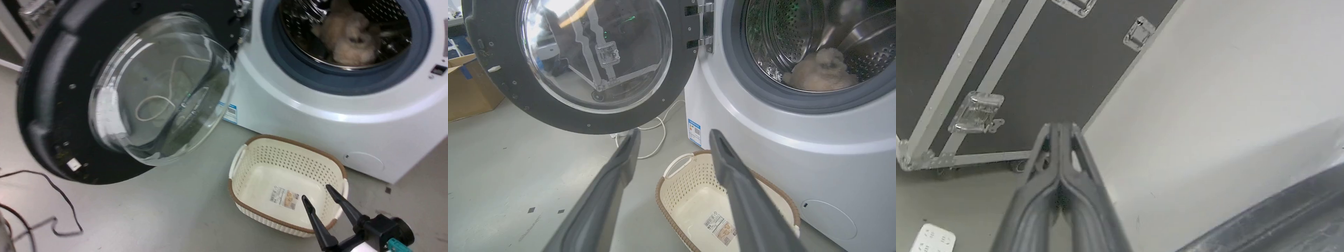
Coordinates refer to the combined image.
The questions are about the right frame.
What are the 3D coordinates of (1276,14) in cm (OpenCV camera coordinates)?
(47.8, -34.6, 102.3)

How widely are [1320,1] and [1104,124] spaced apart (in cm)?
80.4

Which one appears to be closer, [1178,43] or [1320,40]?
[1320,40]

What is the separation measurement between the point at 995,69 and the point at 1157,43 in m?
0.688

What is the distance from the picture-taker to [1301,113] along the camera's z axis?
38.60 inches

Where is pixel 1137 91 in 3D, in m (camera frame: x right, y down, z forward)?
(0.067, -0.132, 1.231)

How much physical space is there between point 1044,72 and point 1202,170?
61.8 cm

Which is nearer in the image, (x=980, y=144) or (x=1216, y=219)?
(x=980, y=144)

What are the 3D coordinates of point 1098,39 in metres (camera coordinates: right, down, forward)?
(-0.064, -0.259, 0.928)

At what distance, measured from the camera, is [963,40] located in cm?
60.1

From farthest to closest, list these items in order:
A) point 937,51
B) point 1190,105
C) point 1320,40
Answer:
1. point 1190,105
2. point 1320,40
3. point 937,51

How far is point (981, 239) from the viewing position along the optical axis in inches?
34.30

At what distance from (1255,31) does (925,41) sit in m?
0.968

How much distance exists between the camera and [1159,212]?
1.159m

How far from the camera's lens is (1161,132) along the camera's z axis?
1.177 meters

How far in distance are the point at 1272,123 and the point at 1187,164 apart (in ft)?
0.939

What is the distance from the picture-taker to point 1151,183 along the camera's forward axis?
1.183 meters

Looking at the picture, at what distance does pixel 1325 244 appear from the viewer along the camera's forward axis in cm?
15.8

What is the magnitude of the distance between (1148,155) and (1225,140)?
27.1cm

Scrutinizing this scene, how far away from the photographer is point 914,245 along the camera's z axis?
683 mm

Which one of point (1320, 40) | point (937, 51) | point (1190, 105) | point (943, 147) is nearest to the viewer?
point (937, 51)

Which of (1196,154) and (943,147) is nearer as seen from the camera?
(943,147)

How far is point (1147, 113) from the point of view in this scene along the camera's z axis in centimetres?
120.5
